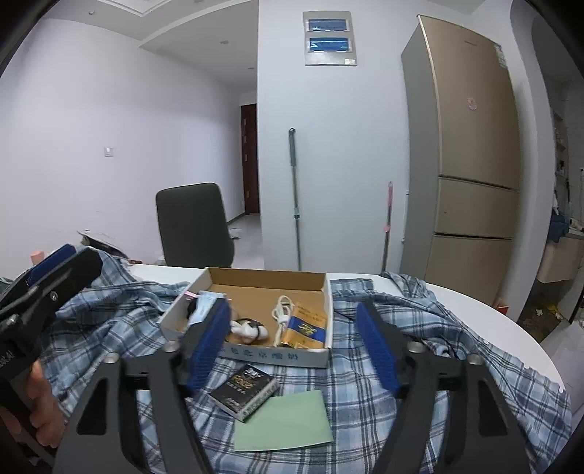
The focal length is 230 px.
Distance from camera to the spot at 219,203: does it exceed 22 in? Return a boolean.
true

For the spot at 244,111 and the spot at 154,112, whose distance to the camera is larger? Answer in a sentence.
The spot at 244,111 sits farther back.

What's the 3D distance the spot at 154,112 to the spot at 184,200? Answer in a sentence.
The distance is about 63.7 in.

